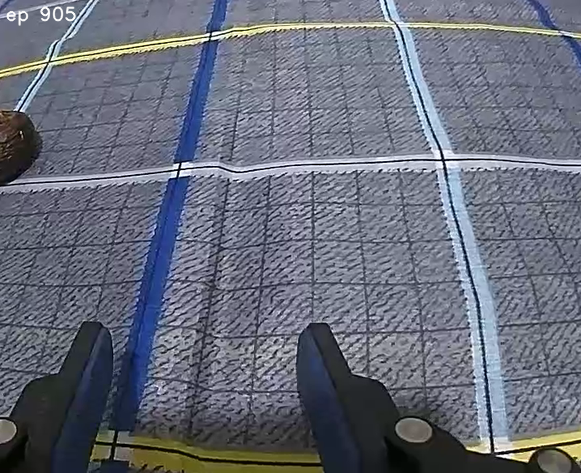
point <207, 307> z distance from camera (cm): 15.2
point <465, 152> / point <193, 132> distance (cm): 11.5
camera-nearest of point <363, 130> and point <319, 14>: point <363, 130>
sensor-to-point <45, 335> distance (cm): 14.8
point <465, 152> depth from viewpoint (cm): 18.9
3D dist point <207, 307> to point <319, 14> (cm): 20.0
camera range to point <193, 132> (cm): 20.9
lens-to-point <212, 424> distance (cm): 12.8
